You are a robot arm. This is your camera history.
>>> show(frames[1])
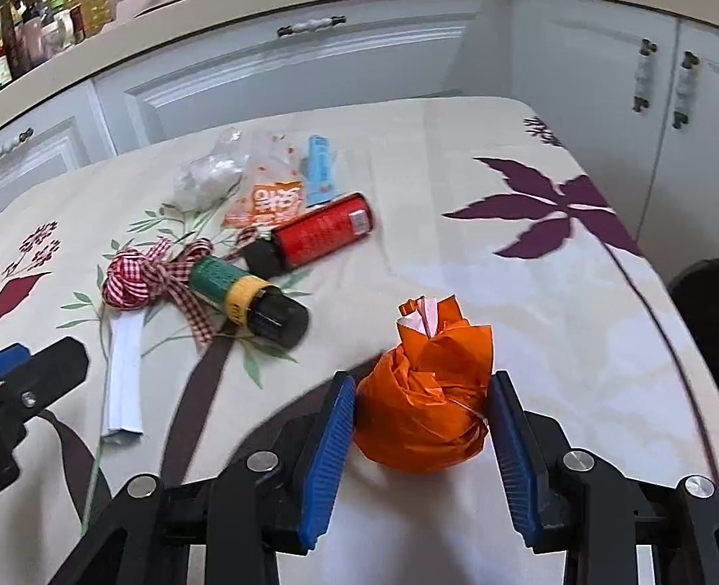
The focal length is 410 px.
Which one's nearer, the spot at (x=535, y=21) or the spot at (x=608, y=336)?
The spot at (x=608, y=336).

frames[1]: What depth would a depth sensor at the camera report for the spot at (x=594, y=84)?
55.5 cm.

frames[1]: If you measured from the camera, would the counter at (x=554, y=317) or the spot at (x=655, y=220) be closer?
The counter at (x=554, y=317).

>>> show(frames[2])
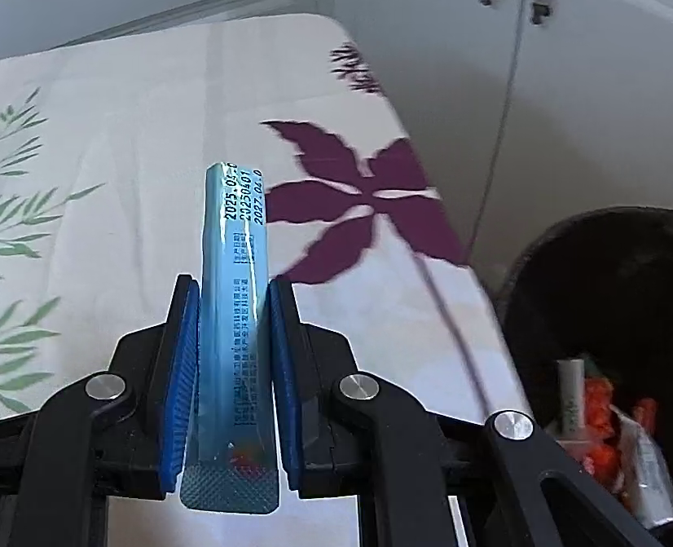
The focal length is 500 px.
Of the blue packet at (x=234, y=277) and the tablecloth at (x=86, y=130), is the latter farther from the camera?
Yes.

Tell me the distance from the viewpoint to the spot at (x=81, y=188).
24.1 cm.

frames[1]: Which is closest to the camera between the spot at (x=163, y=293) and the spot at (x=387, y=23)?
The spot at (x=163, y=293).

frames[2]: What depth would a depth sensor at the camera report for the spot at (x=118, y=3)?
60.0 cm.

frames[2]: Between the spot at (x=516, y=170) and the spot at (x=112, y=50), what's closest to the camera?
The spot at (x=112, y=50).

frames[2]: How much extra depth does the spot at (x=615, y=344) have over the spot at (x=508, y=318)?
11.6 cm.

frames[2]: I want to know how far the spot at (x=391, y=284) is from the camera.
20.7 cm.

